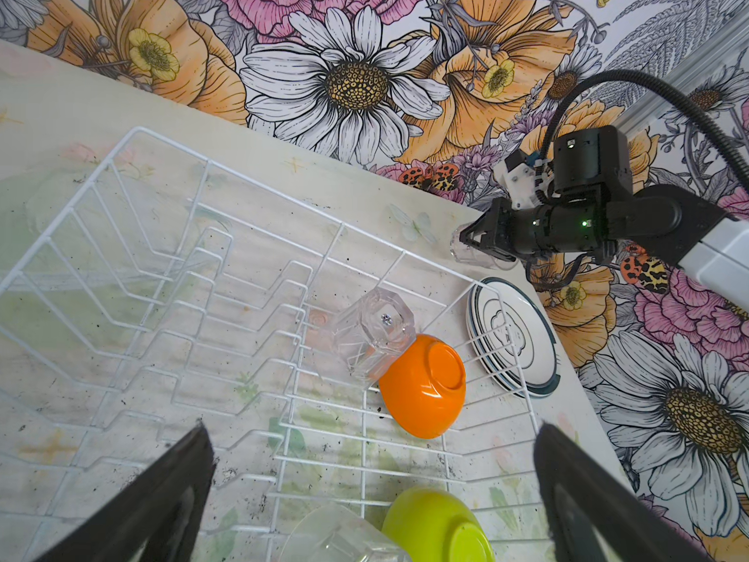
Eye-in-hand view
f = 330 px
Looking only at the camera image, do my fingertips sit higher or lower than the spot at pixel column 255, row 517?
In the camera image, the fingertips appear higher than the spot at pixel column 255, row 517.
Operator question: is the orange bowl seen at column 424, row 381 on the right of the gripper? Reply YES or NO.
YES
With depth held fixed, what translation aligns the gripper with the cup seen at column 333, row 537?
Shift it 28 mm to the left and 188 mm down.
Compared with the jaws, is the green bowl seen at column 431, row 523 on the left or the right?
Right, as far as I can tell.
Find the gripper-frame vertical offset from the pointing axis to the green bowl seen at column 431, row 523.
Nudge it 224 mm down.
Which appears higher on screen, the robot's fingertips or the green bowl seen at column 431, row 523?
In the image, the robot's fingertips appear higher than the green bowl seen at column 431, row 523.
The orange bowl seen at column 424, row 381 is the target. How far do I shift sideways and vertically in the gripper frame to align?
Aligning the claw with the orange bowl seen at column 424, row 381 in gripper coordinates takes 56 mm to the right and 180 mm down.
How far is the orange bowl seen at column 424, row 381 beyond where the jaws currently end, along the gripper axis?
199 mm or so.
